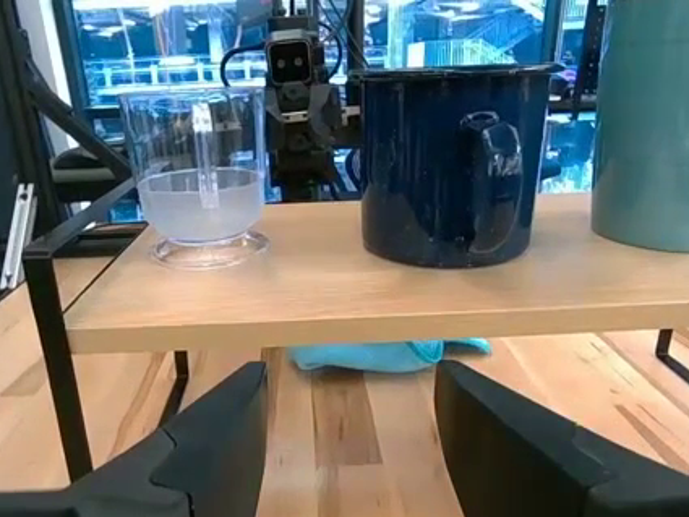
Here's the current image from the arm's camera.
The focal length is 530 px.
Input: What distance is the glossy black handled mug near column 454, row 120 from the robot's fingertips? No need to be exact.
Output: about 15 centimetres
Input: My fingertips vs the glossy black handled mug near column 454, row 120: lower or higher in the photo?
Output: lower
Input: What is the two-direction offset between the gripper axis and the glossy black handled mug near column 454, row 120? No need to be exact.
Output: 5 centimetres right, 5 centimetres up
